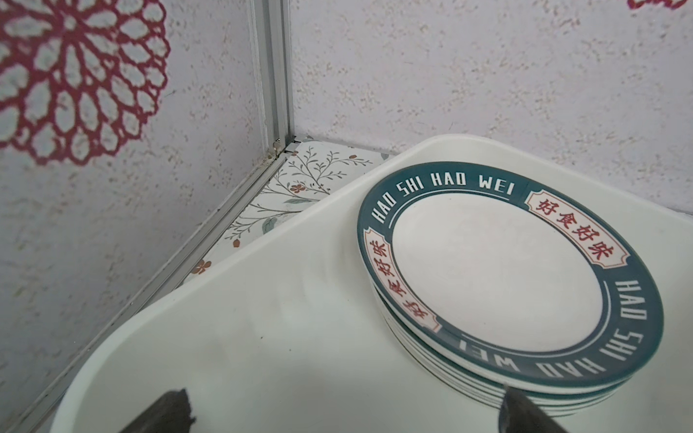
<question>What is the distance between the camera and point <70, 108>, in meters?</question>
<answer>0.220 meters</answer>
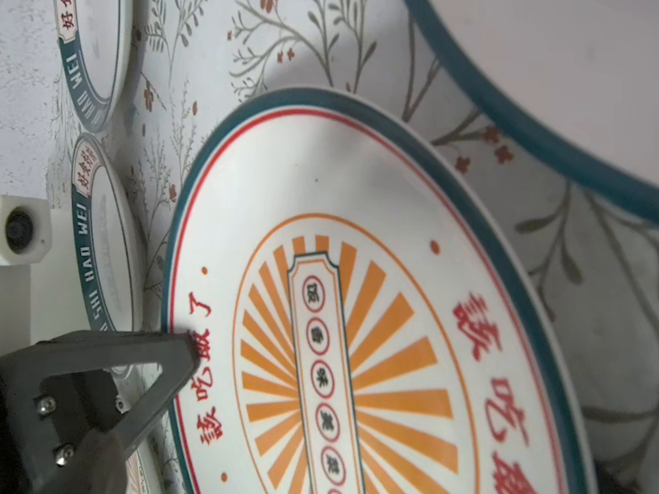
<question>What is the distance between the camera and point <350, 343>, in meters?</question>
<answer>0.135 meters</answer>
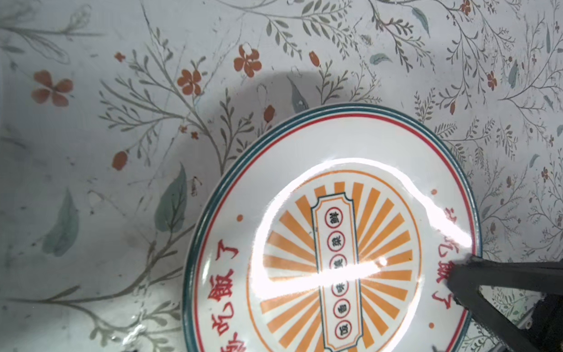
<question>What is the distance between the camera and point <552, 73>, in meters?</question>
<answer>0.401 meters</answer>
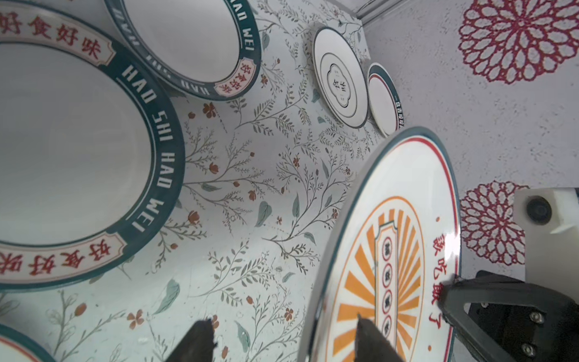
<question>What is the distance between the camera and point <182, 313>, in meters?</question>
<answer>0.239 meters</answer>
